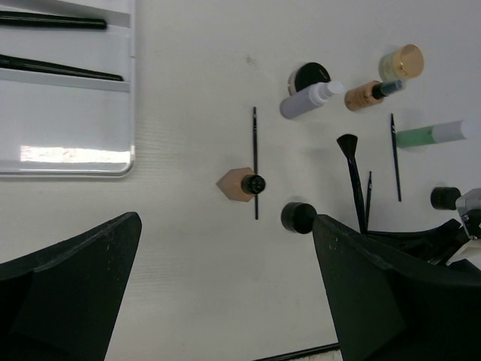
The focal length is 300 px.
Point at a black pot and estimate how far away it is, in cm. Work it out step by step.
Position in the image: (310, 75)
Endpoints: (287, 83), (326, 69)
Size in the image = √((326 - 287)² + (83 - 69)²) = 41 px
Physical size ≈ 6.1 cm
Depth = focal length × physical size / size in the image = 300 × 6.1 / 41 = 44.6 cm
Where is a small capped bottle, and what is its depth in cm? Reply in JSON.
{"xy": [369, 93], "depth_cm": 43.4}
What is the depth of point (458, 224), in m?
0.300
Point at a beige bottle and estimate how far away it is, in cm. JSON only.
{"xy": [242, 184], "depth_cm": 32.4}
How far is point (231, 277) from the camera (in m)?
0.414
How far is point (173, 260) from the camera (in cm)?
38.3
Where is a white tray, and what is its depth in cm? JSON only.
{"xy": [68, 162], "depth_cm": 33.4}
